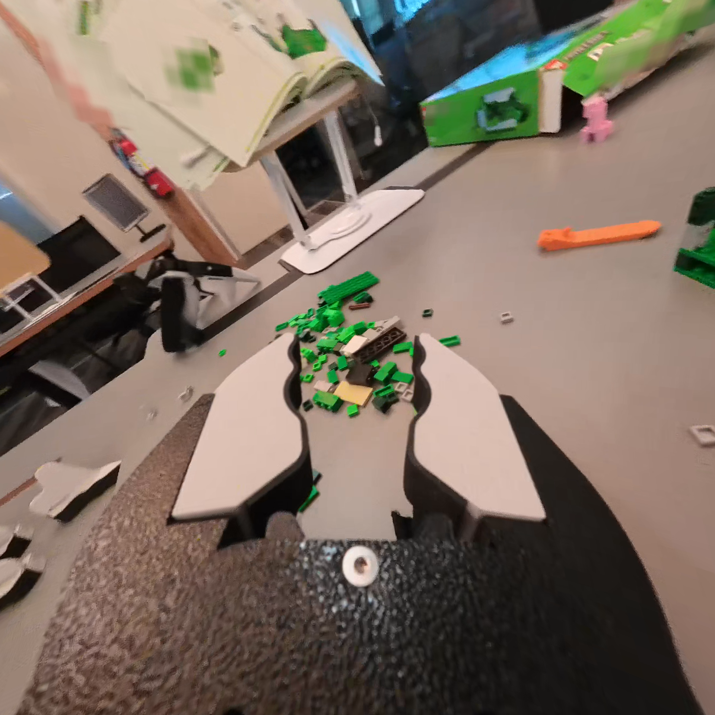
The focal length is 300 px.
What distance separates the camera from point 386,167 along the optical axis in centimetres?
290.6

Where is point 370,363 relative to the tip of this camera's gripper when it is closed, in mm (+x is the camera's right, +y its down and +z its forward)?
(10, 14, 103)

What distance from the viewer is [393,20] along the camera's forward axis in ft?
11.025

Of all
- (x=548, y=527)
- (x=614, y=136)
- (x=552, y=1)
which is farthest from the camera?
(x=552, y=1)

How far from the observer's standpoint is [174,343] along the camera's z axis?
40.8 centimetres

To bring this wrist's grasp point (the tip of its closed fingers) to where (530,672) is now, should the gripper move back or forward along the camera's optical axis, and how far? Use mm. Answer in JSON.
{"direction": "back", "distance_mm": 105}

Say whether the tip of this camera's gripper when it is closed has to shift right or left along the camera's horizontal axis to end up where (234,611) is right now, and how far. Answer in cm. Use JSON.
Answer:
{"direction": "left", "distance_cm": 1.9}

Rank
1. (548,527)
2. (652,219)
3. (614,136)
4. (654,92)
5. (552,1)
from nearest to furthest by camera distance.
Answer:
(548,527) → (652,219) → (614,136) → (654,92) → (552,1)

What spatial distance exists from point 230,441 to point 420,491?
49mm

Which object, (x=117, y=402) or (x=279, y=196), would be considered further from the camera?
(x=117, y=402)

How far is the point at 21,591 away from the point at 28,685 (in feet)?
0.317

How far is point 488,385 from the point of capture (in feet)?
0.314

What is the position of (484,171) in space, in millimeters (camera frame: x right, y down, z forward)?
(180, -264, 425)

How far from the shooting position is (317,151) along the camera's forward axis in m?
3.660

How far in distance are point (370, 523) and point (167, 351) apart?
388mm

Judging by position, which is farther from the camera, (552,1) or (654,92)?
(552,1)

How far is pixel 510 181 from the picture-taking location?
0.372m

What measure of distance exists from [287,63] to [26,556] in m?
0.572

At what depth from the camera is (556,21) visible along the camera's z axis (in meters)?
1.007

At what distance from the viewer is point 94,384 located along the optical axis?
2.625 m

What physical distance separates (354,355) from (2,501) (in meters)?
0.560

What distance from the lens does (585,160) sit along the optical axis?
1.082ft

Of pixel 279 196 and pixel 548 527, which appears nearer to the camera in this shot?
pixel 548 527

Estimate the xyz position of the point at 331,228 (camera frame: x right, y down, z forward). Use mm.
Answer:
(-43, -214, 498)

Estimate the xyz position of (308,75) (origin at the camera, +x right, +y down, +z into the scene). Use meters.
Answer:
(-0.057, -0.326, 0.347)

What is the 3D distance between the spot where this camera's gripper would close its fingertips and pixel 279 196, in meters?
0.368

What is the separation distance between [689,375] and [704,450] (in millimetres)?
41
